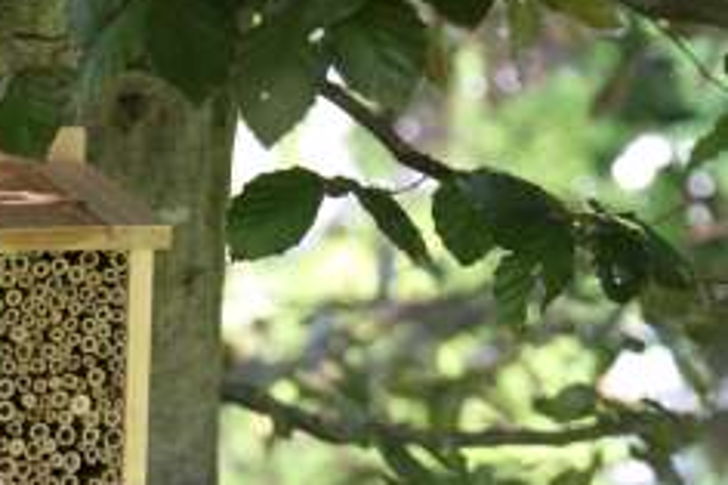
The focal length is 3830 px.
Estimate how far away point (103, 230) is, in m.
2.08
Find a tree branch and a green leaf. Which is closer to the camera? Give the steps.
Tree branch: at (414, 437), depth: about 243.3 cm
Green leaf: at (276, 78), depth: about 173.2 cm
Depths: 173.2 < 243.3
Closer: green leaf
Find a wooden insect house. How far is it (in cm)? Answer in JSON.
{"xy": [23, 338], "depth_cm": 211.3}
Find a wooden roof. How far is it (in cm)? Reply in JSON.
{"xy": [44, 199], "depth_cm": 209.9}
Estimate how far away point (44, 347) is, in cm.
211.7
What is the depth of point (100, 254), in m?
2.12
